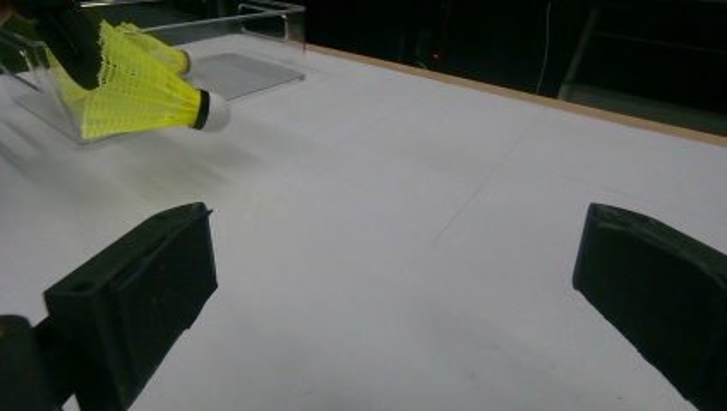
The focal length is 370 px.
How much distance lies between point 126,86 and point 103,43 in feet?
0.089

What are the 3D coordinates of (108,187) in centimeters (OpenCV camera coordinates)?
(-16.7, -1.3, 24.4)

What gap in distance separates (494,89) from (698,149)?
0.204 m

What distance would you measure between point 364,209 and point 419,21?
1.495 meters

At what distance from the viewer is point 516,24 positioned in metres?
1.321

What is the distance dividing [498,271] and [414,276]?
0.153 feet

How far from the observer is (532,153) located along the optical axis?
1.025 ft

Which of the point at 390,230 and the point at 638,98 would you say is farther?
the point at 638,98

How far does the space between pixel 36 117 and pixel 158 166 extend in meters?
0.154

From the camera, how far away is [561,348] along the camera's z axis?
163 millimetres

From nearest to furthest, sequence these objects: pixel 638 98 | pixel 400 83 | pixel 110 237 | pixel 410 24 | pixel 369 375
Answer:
pixel 369 375, pixel 110 237, pixel 400 83, pixel 638 98, pixel 410 24

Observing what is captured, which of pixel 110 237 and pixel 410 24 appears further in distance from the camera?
pixel 410 24

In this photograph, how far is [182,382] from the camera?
14.3 cm

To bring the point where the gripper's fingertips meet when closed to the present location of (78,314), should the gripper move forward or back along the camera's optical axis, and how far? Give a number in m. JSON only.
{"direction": "back", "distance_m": 0.058}

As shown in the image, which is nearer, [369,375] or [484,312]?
[369,375]

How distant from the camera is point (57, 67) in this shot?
24.6cm

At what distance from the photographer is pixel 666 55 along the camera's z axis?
114.3 cm

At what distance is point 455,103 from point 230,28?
23.3 centimetres

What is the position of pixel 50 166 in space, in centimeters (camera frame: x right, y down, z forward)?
(-22.0, -2.8, 26.0)

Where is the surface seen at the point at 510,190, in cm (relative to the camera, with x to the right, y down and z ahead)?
(10.5, -1.1, 26.4)

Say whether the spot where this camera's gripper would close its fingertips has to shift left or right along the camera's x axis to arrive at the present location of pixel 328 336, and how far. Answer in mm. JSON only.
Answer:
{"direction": "left", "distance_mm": 24}

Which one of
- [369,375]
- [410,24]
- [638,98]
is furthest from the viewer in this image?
[410,24]

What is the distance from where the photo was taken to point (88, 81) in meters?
0.218

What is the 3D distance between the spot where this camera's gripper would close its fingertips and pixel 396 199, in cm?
13.8

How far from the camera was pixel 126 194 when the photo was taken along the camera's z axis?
0.239m

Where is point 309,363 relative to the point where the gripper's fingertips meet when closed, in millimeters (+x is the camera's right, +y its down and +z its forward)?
(-30, 56, 39)

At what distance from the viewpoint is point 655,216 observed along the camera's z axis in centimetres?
25.0
